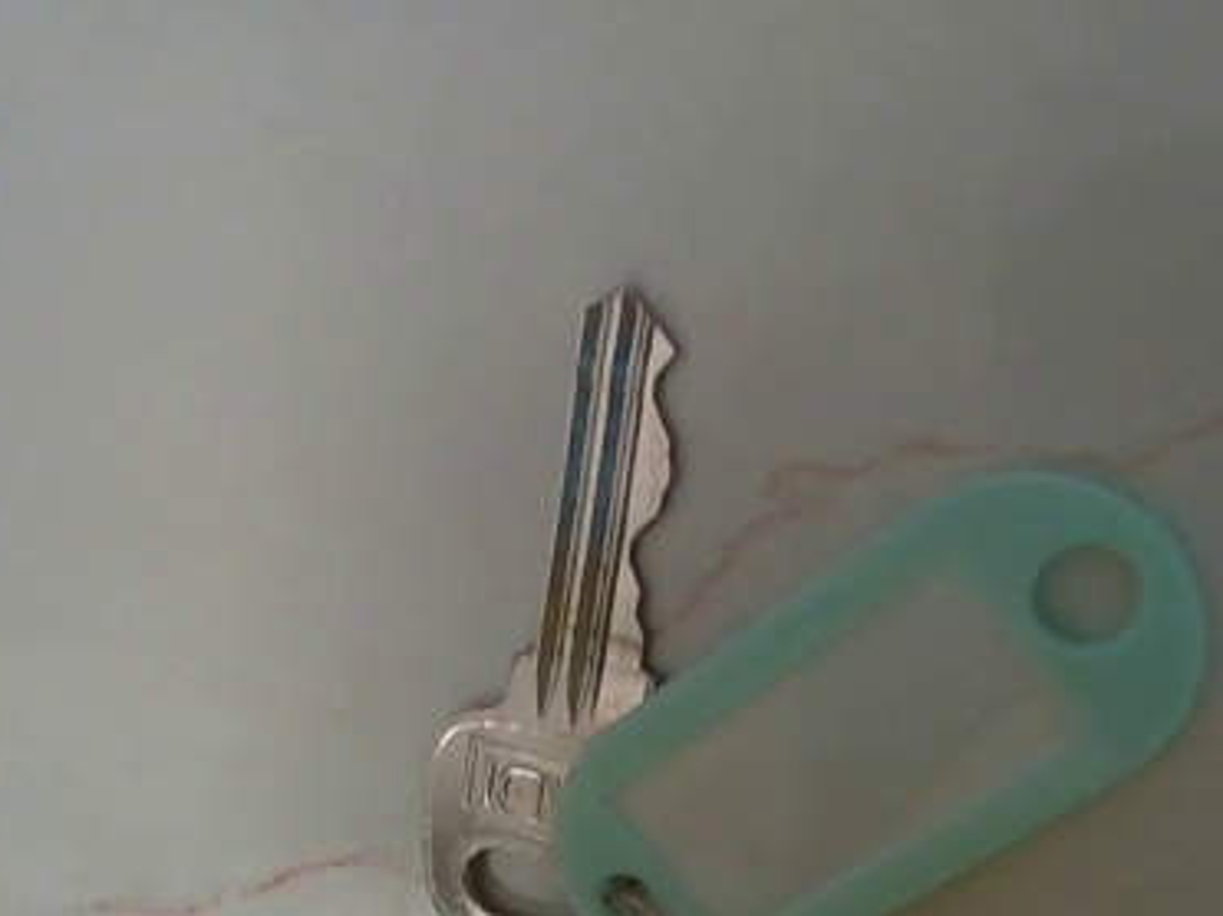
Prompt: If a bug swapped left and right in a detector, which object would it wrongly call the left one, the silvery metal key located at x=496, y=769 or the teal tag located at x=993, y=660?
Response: the teal tag

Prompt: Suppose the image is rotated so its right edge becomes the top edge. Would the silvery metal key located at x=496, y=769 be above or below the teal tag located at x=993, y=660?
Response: below

